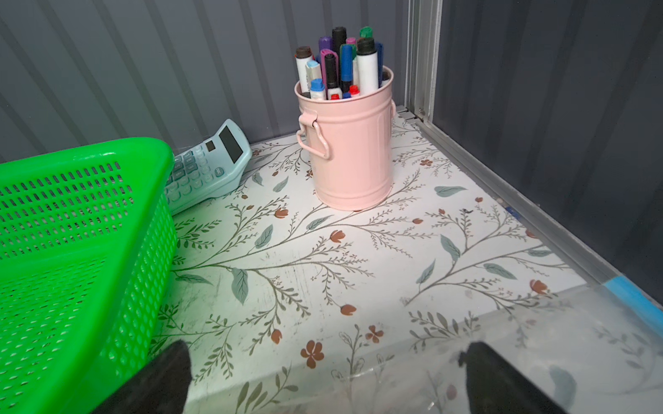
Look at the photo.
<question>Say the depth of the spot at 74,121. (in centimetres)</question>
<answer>Roughly 39.7 centimetres.</answer>
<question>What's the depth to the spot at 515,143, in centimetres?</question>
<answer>Roughly 34.3 centimetres.</answer>
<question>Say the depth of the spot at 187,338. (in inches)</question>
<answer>Roughly 8.5 inches.</answer>
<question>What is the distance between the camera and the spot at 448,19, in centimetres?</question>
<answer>Roughly 39.8 centimetres.</answer>
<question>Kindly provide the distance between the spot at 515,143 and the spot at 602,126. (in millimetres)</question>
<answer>Roughly 97 millimetres.</answer>
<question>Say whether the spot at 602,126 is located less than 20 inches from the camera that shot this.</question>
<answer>Yes.</answer>
